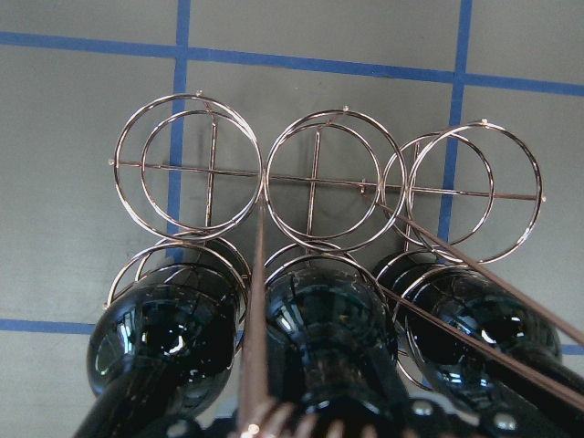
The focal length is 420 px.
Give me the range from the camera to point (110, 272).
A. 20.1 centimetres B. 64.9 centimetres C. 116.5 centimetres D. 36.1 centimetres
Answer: D.
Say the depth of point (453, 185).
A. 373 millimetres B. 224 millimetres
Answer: A.
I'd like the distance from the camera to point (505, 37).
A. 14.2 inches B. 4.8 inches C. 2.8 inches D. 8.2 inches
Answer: A.
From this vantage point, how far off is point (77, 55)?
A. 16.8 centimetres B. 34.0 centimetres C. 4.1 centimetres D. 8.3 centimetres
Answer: B.
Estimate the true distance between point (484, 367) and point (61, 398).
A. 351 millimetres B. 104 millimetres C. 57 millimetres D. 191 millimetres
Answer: A.
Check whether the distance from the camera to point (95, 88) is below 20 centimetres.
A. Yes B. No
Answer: B.
